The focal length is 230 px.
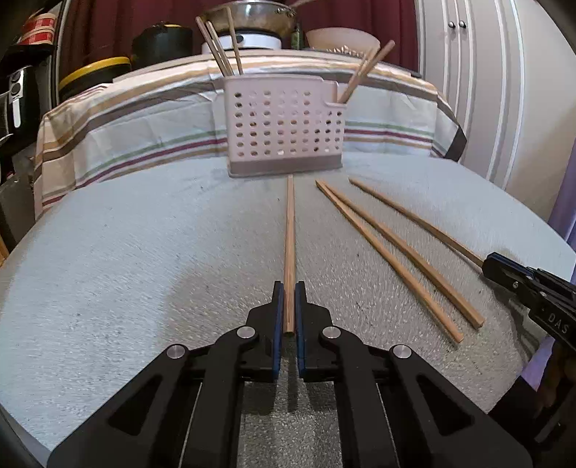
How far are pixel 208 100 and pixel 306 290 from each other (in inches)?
18.04

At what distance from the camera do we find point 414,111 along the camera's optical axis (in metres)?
0.480

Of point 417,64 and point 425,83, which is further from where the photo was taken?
point 417,64

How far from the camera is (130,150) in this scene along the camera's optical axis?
1.376 feet

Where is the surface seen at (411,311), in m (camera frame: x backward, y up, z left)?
(-0.125, -0.051, -0.080)

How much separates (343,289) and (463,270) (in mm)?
116

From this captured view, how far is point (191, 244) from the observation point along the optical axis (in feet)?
0.589

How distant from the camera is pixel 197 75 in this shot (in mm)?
370

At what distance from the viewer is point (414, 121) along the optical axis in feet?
1.621

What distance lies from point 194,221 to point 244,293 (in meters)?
0.108

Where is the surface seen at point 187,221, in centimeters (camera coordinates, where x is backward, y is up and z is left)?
(-21.0, 1.2, 10.0)

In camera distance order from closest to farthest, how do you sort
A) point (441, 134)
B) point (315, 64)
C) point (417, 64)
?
point (315, 64) → point (441, 134) → point (417, 64)

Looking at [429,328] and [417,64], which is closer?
[429,328]

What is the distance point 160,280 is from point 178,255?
1.13 inches

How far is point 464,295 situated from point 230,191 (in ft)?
0.872

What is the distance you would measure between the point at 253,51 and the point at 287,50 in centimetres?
8.8

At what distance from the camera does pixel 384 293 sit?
0.139 meters

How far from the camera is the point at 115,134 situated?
385mm

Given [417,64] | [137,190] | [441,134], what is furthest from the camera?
[417,64]

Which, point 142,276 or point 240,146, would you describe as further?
point 240,146

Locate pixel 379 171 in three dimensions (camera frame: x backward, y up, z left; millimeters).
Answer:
(-337, 101, -149)

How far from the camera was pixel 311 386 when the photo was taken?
0.091 metres

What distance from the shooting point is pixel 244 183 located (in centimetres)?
28.5
